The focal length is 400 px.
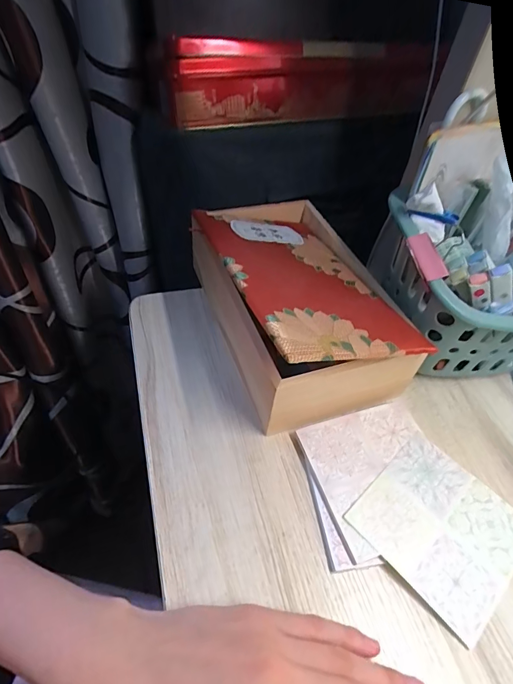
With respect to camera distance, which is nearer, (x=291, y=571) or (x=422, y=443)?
(x=291, y=571)

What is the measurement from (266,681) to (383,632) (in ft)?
0.298

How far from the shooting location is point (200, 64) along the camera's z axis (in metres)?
0.383

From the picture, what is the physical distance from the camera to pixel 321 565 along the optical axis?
0.854ft

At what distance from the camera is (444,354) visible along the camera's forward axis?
33.2cm

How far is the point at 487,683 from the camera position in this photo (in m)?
0.226

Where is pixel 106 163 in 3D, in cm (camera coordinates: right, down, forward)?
(-19.5, -23.2, 51.7)

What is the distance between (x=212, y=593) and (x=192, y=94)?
1.404 feet

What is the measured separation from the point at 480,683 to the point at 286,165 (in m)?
0.464

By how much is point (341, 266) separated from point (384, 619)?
271 millimetres

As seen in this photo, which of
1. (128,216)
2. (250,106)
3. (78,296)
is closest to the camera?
(250,106)

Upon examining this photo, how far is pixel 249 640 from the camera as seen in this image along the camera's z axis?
203 mm

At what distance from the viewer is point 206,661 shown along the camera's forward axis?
0.191 meters

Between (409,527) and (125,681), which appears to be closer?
(125,681)

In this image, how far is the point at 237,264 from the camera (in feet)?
1.039

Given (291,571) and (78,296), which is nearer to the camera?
(291,571)

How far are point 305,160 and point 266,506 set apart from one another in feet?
1.223

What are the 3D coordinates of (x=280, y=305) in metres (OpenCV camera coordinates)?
(0.016, -0.025, 0.278)

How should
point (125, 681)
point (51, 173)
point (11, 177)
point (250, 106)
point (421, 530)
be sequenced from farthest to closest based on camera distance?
point (51, 173) → point (11, 177) → point (250, 106) → point (421, 530) → point (125, 681)

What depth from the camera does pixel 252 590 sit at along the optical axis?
246 mm

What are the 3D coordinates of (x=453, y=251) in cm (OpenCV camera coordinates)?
(14.8, -6.8, 29.9)

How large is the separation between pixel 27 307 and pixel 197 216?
0.296 meters

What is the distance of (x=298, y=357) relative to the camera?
0.792ft
